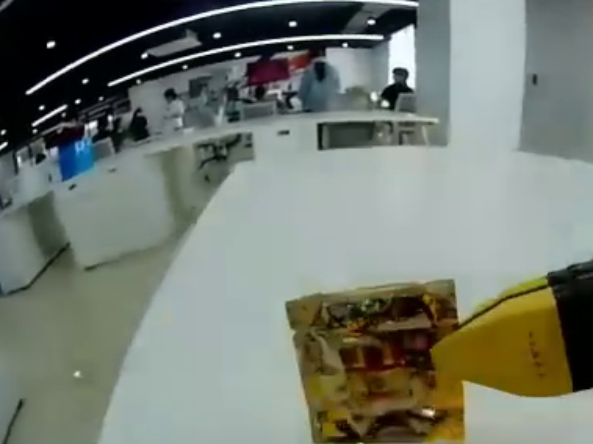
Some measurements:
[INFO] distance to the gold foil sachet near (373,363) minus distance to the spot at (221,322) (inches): -4.3
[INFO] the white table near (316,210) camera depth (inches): 15.7
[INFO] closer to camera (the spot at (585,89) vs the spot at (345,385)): spot at (345,385)
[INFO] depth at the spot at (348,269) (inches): 10.1
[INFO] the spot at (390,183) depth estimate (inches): 19.0
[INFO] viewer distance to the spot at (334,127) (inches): 113.4
